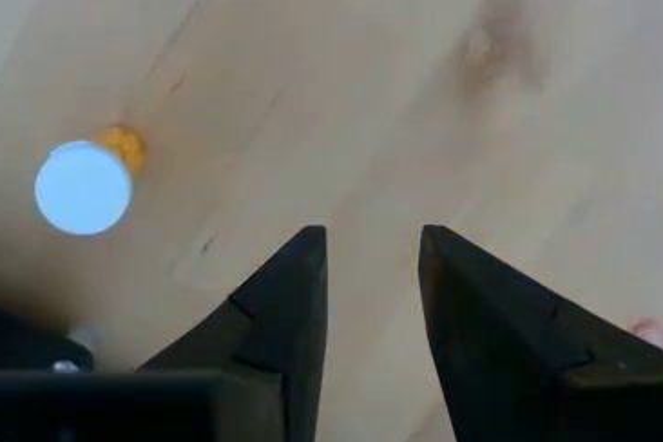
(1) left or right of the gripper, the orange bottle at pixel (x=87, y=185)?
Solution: left
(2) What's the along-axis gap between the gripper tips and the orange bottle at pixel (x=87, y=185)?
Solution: 2.4 inches
